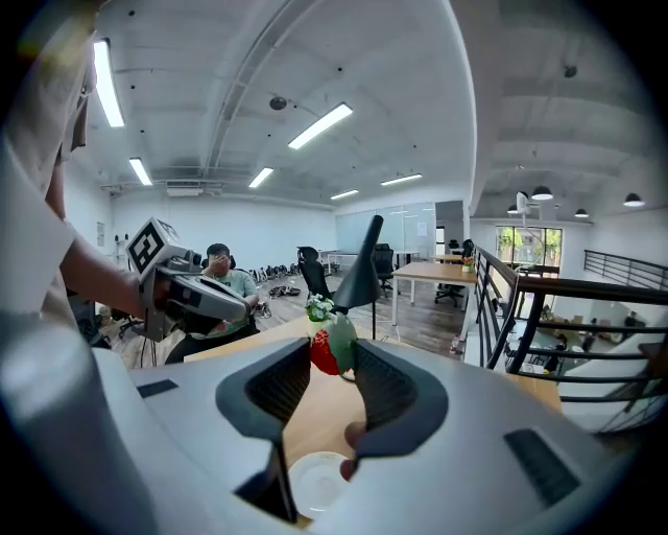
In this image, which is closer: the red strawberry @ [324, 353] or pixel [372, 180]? the red strawberry @ [324, 353]
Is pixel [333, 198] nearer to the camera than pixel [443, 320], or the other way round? pixel [443, 320]
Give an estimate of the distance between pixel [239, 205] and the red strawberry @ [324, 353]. approximately 5.92 meters
